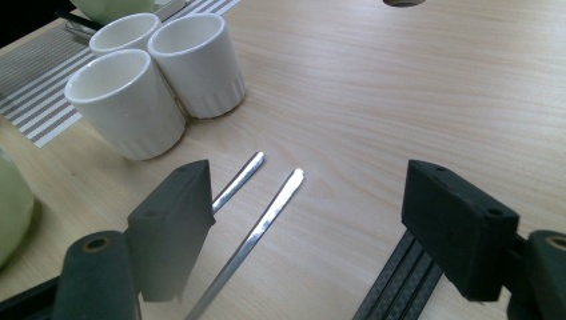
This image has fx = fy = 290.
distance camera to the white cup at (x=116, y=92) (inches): 7.4
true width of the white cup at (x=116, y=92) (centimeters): 5.6
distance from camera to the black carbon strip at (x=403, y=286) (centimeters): 14.7
